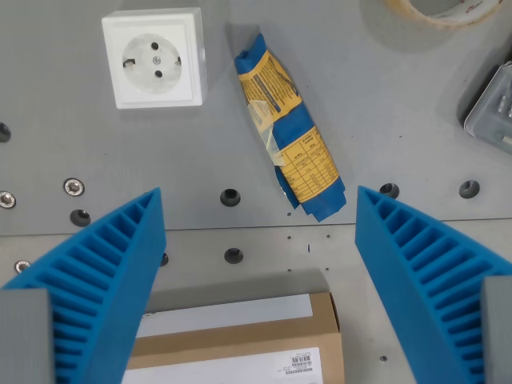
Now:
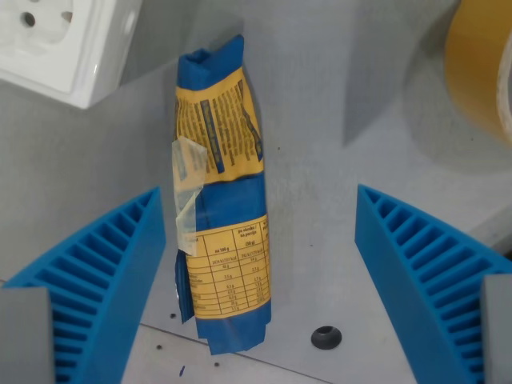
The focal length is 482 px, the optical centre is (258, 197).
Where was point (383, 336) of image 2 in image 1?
[425, 176]
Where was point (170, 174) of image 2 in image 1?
[253, 128]
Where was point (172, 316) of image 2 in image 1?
[289, 214]
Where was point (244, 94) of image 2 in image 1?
[274, 63]
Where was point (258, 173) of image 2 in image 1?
[300, 103]
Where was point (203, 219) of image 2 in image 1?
[280, 142]
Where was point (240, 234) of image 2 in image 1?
[304, 142]
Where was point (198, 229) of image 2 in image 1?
[280, 148]
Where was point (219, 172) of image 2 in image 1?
[278, 111]
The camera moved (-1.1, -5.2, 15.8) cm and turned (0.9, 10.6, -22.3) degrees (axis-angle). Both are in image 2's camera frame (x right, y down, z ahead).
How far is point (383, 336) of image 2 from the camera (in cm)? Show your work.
Same point in image 1: (425, 176)
Lens distortion: small
With the camera's turn undone = (425, 176) rotated by (-0.9, -10.6, 22.3) degrees = (327, 230)
Disparity in y = 230 − 336 = -106 px
Pixels from centre = 230 − 197 = 33 px
Depth = (focal length × move down − pixels from centre × move ahead) / disparity = (482 × (-5.2) − 33 × 15.8) / (-106) = (-2506.4 − 521.4) / (-106) = -3027.8 / (-106) = 28.6 cm
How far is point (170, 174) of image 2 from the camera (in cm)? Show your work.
Same point in image 1: (253, 128)
Lens distortion: small
With the camera's turn undone = (253, 128) rotated by (-0.9, -10.6, 22.3) degrees = (191, 121)
Disparity in y = 121 − 174 = -53 px
Pixels from centre = 121 − 197 = -76 px
Depth = (focal length × move down − pixels from centre × move ahead) / disparity = (482 × (-5.2) − (-76) × 15.8) / (-53) = (-2506.4 − (-1200.8)) / (-53) = -1305.6 / (-53) = 24.6 cm
